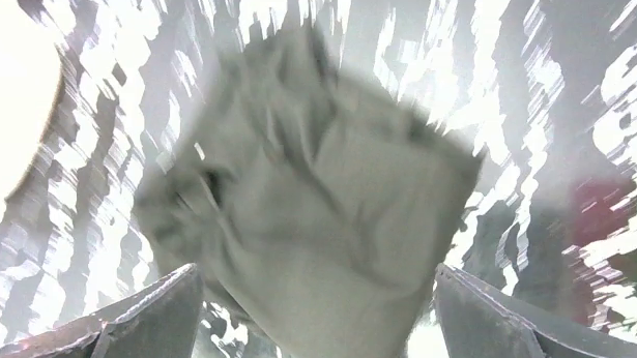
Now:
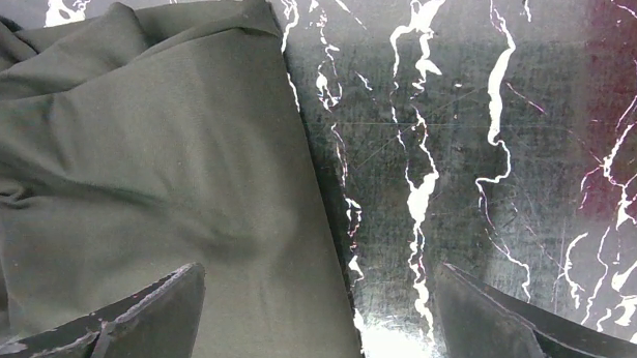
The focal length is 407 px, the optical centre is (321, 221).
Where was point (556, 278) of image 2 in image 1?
out of view
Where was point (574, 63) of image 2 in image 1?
[555, 297]
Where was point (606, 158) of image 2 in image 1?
out of view
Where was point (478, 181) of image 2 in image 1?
out of view
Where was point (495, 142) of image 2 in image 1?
hidden
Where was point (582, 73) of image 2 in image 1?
[560, 305]
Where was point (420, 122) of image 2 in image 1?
hidden
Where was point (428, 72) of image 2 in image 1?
hidden
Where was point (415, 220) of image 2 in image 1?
out of view
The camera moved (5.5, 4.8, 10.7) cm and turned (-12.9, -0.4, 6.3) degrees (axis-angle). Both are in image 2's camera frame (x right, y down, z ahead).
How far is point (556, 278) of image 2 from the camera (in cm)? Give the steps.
Same point in image 1: out of view, so can't triangulate
Depth ≈ 21.5 cm
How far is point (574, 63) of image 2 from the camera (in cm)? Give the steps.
Same point in image 1: (555, 297)
Lens distortion: small
Without the rotation = (555, 297) rotated by (12.9, 0.4, -6.3) degrees = (558, 179)
Shift in y = 179 - 63 = 116 px
Pixels from centre = 179 - 221 = -42 px
Depth = (focal length · move down - pixels from centre · move ahead) / shift = (407 · 4.8 - (-42) · 10.7) / 116 = (1953.6 - (-449.4)) / 116 = 2403 / 116 = 20.7 cm
